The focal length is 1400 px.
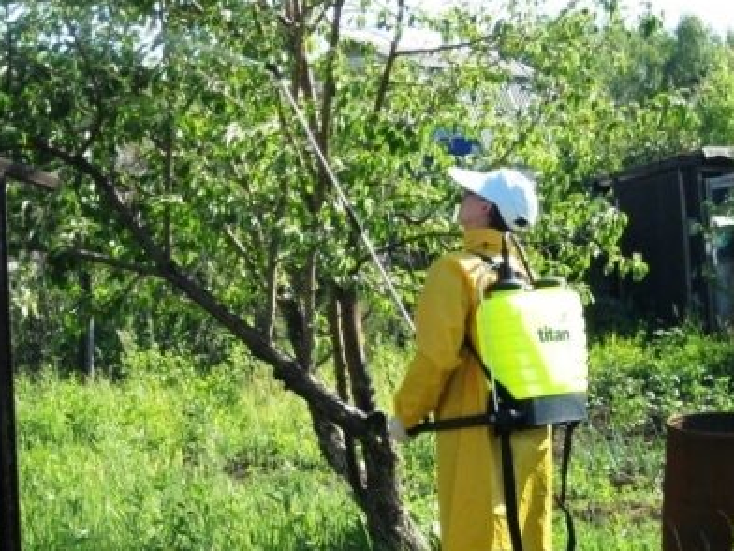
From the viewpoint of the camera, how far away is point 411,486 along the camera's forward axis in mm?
7849

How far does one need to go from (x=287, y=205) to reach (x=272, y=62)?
0.61 meters

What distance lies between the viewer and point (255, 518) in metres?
7.05

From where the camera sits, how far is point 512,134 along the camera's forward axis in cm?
658

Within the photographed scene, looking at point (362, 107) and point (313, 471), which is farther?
point (313, 471)

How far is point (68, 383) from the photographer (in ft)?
39.6

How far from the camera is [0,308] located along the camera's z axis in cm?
509

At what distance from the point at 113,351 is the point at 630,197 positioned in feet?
22.4

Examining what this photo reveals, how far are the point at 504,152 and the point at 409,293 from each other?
0.81 meters

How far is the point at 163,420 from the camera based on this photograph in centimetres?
1047

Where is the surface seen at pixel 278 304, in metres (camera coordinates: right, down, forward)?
(-0.42, 0.14, 6.60)

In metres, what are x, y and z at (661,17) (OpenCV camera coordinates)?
(1.34, -1.17, 6.38)

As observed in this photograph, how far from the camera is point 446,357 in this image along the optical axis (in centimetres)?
429

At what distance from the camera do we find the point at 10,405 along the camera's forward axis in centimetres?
515

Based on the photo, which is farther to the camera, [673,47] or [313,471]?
[673,47]

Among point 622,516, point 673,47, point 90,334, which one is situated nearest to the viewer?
point 622,516

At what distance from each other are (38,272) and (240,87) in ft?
4.21

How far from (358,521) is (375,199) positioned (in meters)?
1.59

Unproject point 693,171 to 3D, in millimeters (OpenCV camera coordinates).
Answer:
(3658, -1164, 15755)

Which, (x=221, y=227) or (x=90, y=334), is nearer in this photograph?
(x=221, y=227)

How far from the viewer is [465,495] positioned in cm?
429

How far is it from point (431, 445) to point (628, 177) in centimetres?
842

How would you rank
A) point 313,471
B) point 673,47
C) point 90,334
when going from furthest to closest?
point 673,47
point 90,334
point 313,471
